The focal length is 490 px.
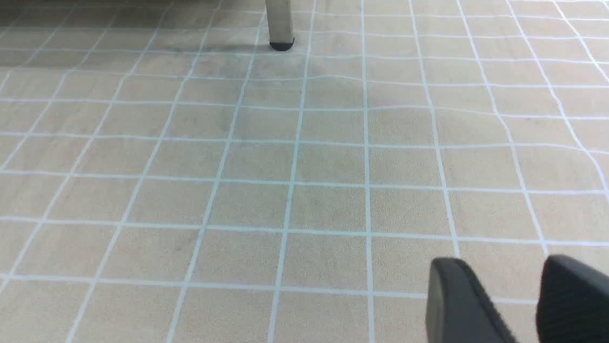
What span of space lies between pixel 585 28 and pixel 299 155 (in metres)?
0.271

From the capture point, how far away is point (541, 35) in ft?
1.289

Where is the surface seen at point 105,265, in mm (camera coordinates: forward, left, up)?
(241, 98, -47)

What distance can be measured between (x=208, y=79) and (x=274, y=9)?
2.80 inches

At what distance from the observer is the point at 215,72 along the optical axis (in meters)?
0.368

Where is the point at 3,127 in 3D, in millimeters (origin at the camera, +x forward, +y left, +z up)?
(326, 201, 29)

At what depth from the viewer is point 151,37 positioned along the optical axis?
16.21 inches

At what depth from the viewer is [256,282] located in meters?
0.231

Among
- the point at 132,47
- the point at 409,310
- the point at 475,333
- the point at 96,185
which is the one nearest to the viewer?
the point at 475,333

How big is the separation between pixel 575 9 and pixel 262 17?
26.9 cm

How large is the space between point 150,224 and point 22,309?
69 mm

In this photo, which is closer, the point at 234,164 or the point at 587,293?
the point at 587,293

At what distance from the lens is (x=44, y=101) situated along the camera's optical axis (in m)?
0.348

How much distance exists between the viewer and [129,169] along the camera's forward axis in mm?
292

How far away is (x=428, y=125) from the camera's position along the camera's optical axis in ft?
1.029

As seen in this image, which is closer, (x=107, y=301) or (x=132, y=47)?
(x=107, y=301)

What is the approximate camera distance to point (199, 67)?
0.374 metres

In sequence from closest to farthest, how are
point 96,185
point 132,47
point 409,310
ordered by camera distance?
1. point 409,310
2. point 96,185
3. point 132,47

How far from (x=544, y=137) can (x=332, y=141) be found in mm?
129

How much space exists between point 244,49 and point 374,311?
0.248 m

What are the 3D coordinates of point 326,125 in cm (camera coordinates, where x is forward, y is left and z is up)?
(31.7, -1.4, 3.0)

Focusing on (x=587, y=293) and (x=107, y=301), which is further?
(x=107, y=301)

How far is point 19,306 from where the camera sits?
22.5 cm
